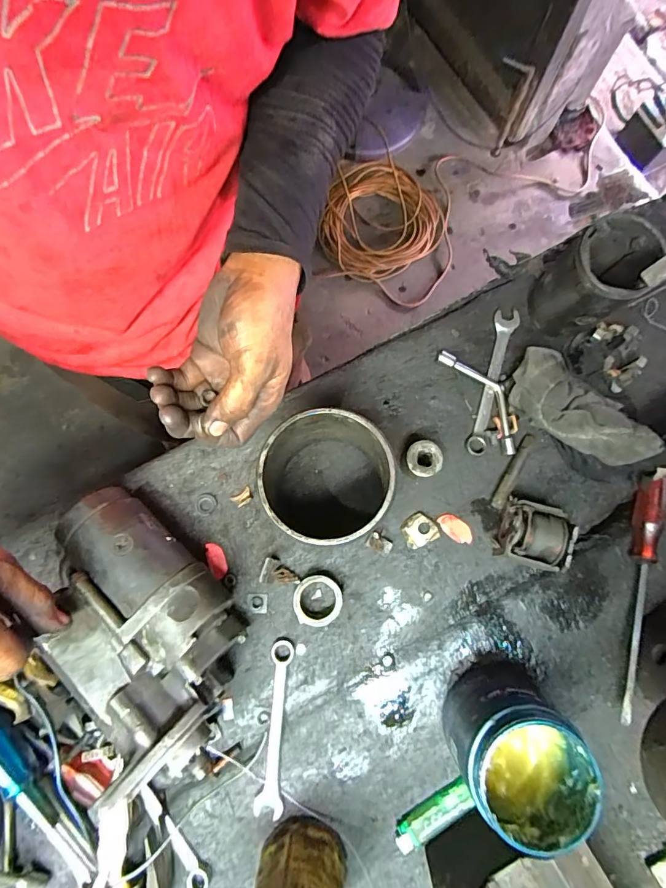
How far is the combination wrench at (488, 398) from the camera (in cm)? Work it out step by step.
Opposite edges: (513, 310), (481, 454)
Physical span across the view ≈ 15.8 cm
Apparent span = √((513 − 481)² + (454 − 310)²) = 148 px
Focal length ≈ 440 px
Depth = focal length × physical span / apparent span = 440 × 15.8 / 148 = 47.0 cm
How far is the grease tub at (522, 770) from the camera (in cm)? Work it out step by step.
Opposite edges: (463, 672), (578, 845)
Physical span across the view ≈ 16.8 cm
Apparent span = √((578 − 463)² + (845 − 672)²) = 208 px
Depth = focal length × physical span / apparent span = 440 × 16.8 / 208 = 35.5 cm
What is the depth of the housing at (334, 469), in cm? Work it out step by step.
Opposite edges: (255, 477), (396, 477)
Physical span across the view ≈ 12.6 cm
Apparent span = 396 − 255 = 141 px
Depth = focal length × physical span / apparent span = 440 × 12.6 / 141 = 39.3 cm
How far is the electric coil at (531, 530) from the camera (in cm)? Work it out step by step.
Opposite edges: (498, 525), (574, 546)
Physical span across the view ≈ 7.5 cm
Apparent span = √((574 − 498)² + (546 − 525)²) = 79 px
Depth = focal length × physical span / apparent span = 440 × 7.5 / 79 = 41.8 cm
